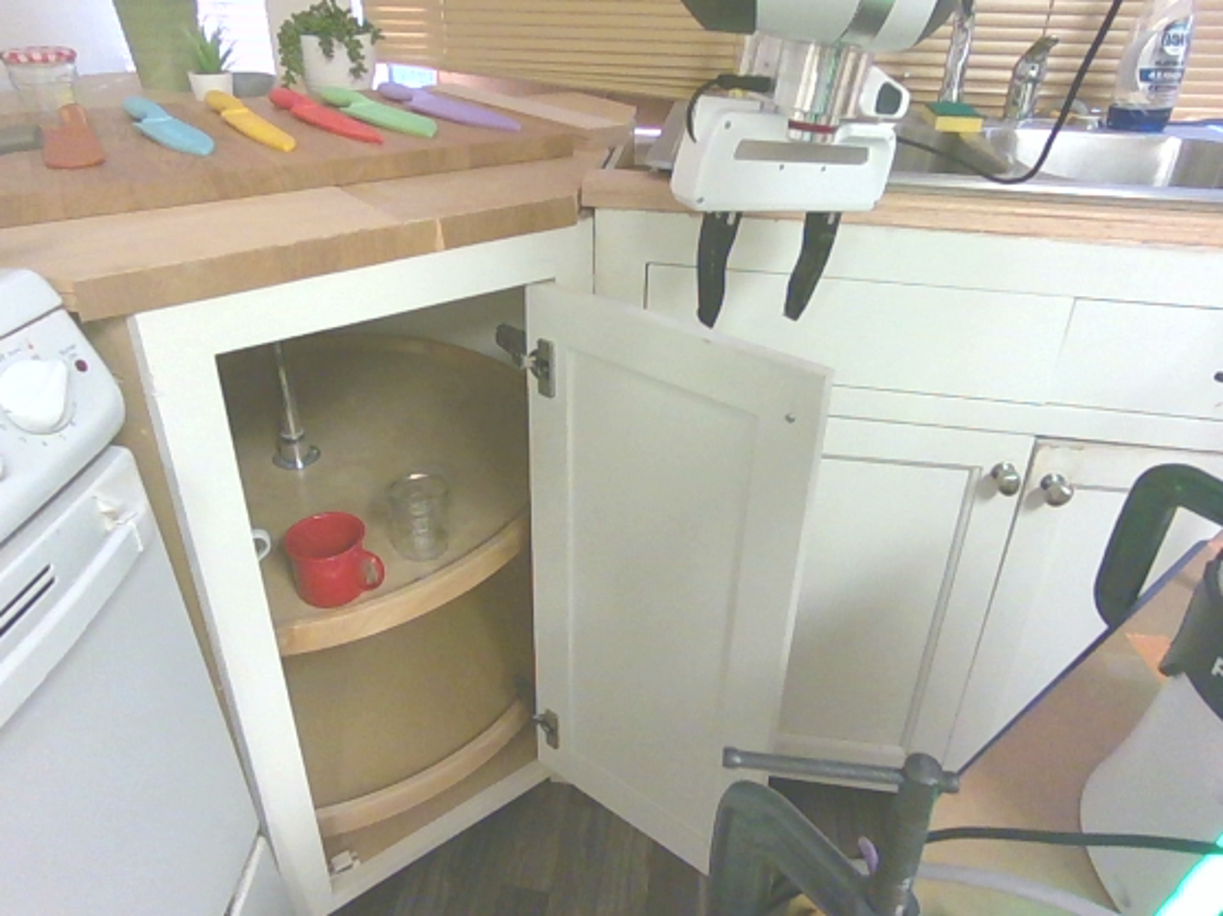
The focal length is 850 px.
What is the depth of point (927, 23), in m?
0.51
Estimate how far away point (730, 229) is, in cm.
65.7
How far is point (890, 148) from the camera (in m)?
0.69
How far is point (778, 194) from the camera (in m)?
0.66
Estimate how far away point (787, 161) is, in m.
0.65
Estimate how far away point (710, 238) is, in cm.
67.1
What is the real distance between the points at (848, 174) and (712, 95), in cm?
14.9
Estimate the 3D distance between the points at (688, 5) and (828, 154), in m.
0.20
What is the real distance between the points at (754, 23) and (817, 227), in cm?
22.1
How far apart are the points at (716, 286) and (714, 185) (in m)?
0.09
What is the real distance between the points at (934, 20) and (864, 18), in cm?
4.3
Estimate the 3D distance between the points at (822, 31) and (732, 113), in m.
0.09
